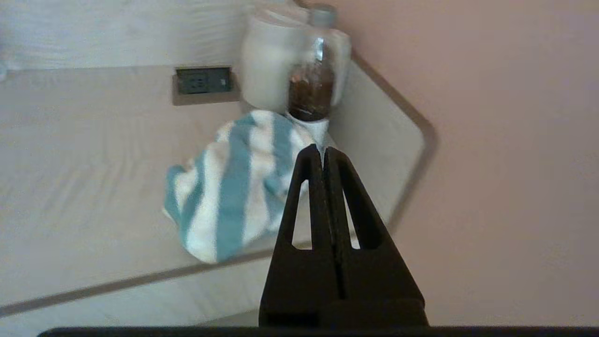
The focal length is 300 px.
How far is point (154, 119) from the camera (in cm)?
52.4
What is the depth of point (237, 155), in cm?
33.6
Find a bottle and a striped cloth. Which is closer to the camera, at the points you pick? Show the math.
Bottle: pixel (312, 73), depth ≈ 37.8 cm
Striped cloth: pixel (225, 198), depth ≈ 31.3 cm
Depths: 31.3 < 37.8
Closer: striped cloth
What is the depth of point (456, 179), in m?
0.318
